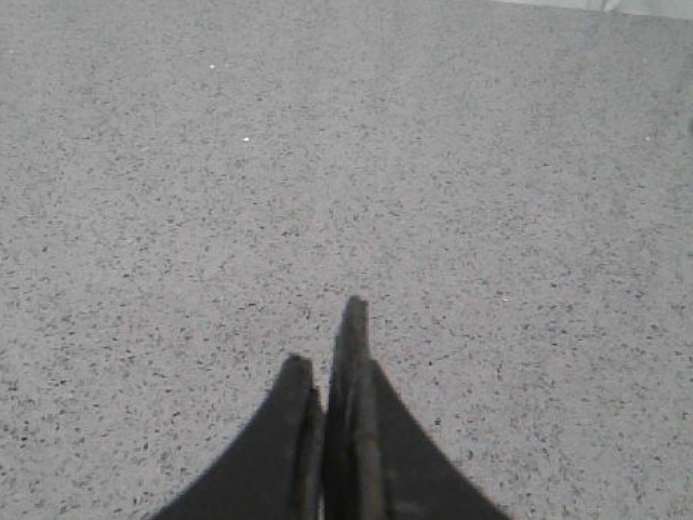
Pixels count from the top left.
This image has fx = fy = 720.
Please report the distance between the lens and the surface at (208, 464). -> 0.296 m.
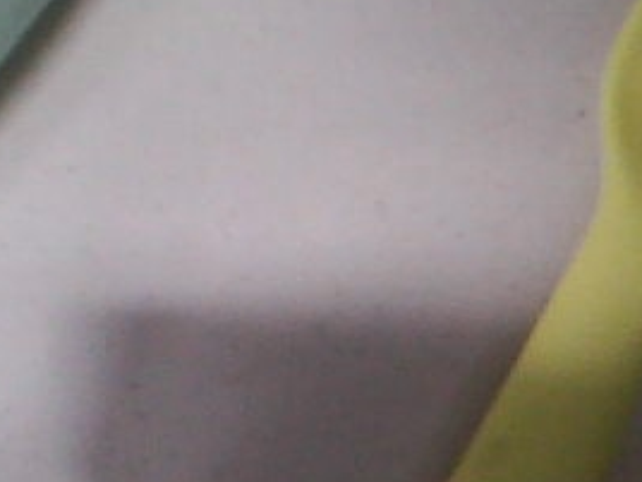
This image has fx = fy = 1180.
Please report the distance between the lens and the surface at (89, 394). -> 0.154 m.
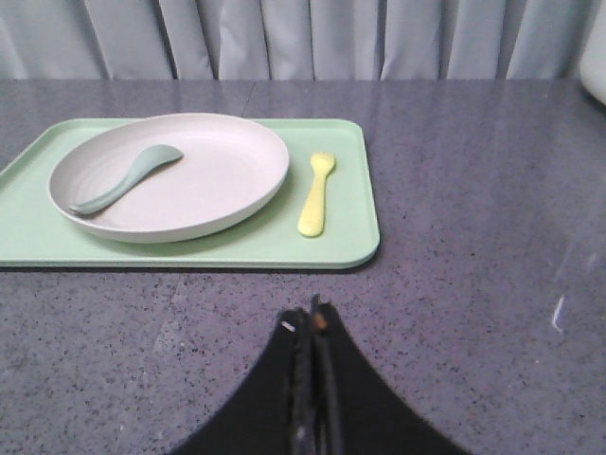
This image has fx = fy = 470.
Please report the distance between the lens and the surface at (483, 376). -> 0.289 m.
